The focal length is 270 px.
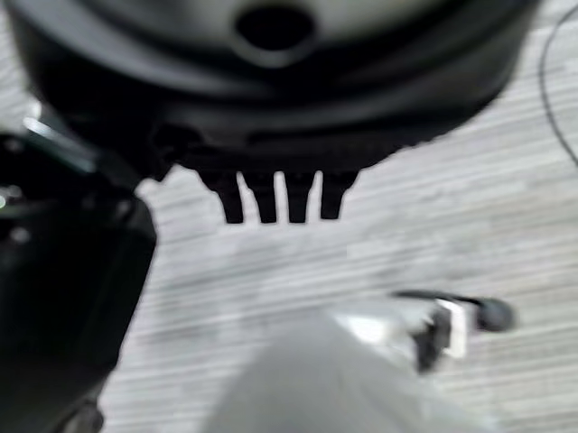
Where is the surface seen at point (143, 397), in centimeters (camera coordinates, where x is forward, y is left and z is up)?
(71.1, 37.7, -45.0)

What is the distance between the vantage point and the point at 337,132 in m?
0.061

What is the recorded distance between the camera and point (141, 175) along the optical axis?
0.255 ft

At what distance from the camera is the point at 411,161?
2.022ft

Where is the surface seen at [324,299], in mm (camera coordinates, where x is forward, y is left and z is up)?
(611, -83, -166)

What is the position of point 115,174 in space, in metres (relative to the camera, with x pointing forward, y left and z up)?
(0.075, 0.047, 0.014)

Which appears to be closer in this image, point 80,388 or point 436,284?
point 80,388

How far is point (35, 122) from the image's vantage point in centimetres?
6.5

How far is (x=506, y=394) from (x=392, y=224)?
0.382 m

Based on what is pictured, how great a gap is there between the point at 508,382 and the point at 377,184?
1.510ft

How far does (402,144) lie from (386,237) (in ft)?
1.862

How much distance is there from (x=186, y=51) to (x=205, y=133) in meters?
0.017

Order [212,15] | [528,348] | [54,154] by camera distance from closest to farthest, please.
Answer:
[212,15]
[54,154]
[528,348]

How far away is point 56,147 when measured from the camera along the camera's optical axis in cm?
6.7

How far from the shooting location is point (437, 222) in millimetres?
581

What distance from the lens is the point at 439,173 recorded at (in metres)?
0.600

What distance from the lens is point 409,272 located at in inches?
22.69

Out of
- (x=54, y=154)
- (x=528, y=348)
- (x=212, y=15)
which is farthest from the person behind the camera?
(x=528, y=348)

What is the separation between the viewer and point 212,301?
2.305 ft

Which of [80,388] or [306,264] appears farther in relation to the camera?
[306,264]

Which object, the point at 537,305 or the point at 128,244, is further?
the point at 537,305

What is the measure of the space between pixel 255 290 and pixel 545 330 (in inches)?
23.44

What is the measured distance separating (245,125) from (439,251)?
2.003 feet
